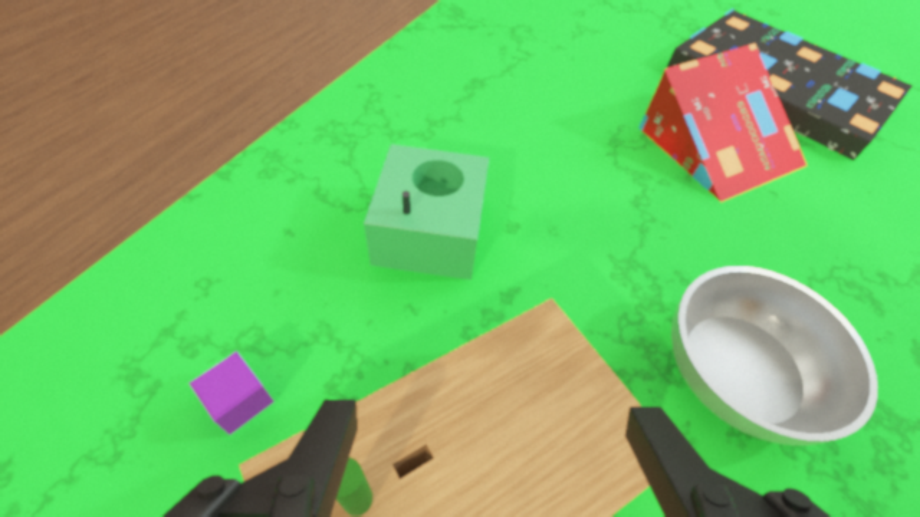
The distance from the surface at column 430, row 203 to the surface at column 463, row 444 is 14.8 cm.
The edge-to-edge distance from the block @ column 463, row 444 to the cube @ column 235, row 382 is 3.9 cm.
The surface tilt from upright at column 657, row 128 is 0°.
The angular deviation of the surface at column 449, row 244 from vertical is 0°.
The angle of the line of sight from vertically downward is 37°.
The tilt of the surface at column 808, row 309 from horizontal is 81°.
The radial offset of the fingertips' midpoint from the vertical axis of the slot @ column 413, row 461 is 2.3 cm.
